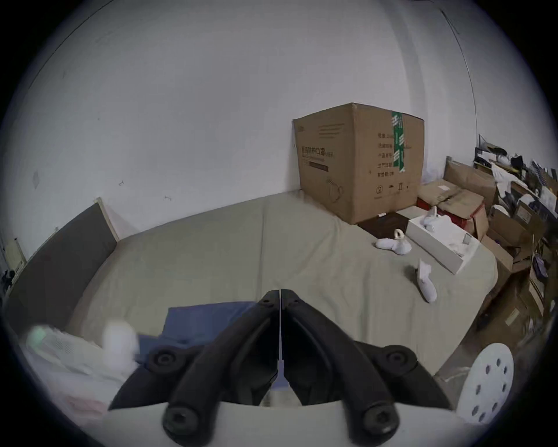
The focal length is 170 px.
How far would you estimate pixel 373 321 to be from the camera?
296mm

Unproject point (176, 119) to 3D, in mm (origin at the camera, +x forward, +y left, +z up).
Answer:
(745, 617, 629)

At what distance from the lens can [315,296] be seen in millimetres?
391

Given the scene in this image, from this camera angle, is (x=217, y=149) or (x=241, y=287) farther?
(x=217, y=149)

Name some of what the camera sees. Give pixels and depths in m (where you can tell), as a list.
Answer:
- cardboard box (355,163): 0.544 m
- white tray (440,241)

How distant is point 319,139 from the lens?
734 mm

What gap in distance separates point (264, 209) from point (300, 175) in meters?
0.392

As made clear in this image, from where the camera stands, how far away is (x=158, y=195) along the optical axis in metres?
0.908

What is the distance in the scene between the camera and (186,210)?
101.2cm

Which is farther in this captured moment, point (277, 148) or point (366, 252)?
point (277, 148)

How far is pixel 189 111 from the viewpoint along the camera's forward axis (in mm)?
745

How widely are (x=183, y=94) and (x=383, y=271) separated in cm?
130.4

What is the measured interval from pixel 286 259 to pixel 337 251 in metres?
0.174

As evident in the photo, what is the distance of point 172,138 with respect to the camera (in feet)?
2.587

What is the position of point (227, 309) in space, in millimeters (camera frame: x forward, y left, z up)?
(383, 136, -224)

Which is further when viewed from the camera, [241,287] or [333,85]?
[333,85]

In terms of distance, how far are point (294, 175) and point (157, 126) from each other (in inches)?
38.77

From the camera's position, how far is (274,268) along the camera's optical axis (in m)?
0.504
